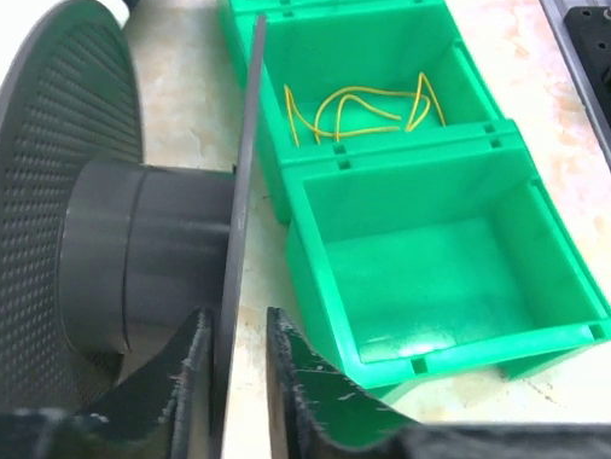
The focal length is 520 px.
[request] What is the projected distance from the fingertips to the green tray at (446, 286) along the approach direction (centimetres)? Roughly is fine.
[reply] 12
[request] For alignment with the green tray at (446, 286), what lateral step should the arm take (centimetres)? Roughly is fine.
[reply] right by 13
